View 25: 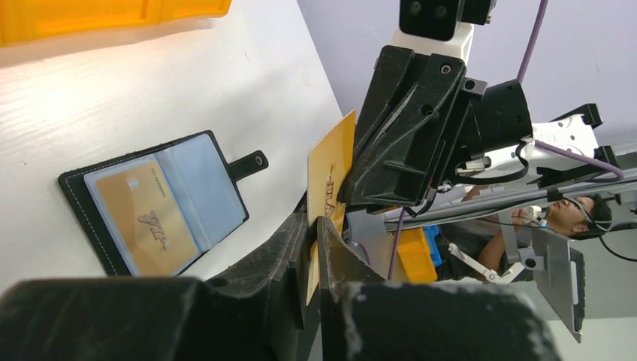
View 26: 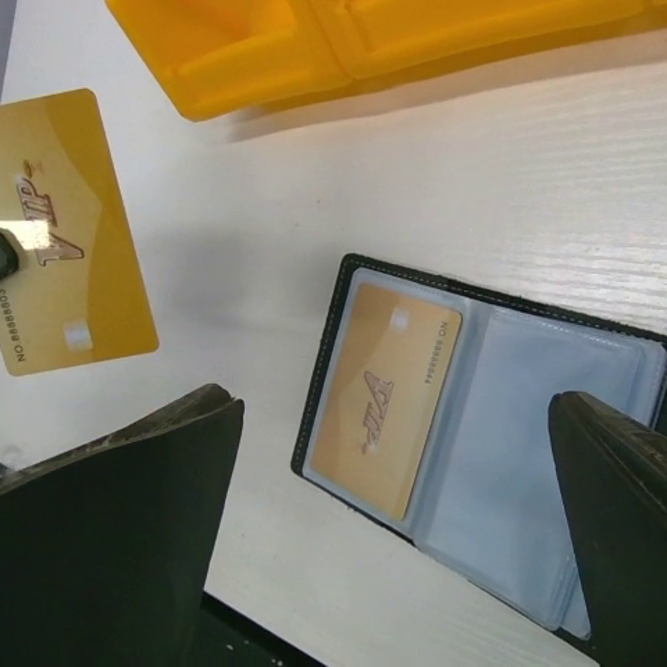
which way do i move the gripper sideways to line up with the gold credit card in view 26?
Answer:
left
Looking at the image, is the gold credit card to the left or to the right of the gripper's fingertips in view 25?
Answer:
left
